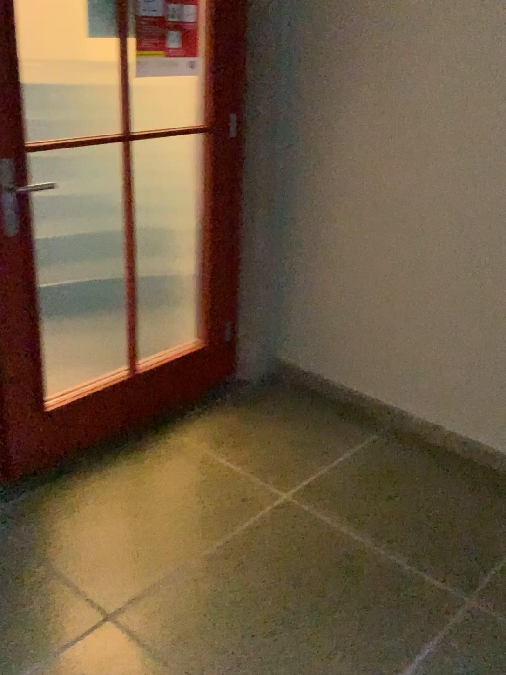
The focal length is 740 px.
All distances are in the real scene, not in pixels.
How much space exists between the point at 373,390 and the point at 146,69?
150cm

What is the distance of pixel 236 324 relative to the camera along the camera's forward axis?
3262 millimetres

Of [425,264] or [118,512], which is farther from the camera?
[425,264]

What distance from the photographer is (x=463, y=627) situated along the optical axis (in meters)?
2.01

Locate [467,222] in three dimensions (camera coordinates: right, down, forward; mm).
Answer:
(738, -394, 2514)

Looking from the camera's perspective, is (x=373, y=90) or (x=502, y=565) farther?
(x=373, y=90)

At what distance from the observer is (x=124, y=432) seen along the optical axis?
2856mm

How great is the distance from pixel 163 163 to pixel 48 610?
177 centimetres

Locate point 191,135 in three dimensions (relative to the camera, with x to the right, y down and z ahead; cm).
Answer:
(-23, -76, 278)

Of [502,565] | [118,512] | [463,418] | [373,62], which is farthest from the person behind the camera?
[463,418]

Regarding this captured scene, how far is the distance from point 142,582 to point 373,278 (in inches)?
55.0

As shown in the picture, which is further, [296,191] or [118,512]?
[296,191]

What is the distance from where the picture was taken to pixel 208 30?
2.63 m

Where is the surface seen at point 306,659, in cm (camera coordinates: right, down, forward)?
(14, 81, 191)

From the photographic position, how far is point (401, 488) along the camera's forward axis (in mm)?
2582

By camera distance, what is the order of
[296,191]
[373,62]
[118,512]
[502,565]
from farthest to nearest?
[296,191]
[373,62]
[118,512]
[502,565]

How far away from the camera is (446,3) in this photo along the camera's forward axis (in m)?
2.33

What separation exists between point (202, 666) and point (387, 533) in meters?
0.76

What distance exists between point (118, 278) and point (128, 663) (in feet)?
4.16

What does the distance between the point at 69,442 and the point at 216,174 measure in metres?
1.16

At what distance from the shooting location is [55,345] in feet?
8.34

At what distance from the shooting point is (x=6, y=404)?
8.04 feet

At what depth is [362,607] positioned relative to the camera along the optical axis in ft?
6.81
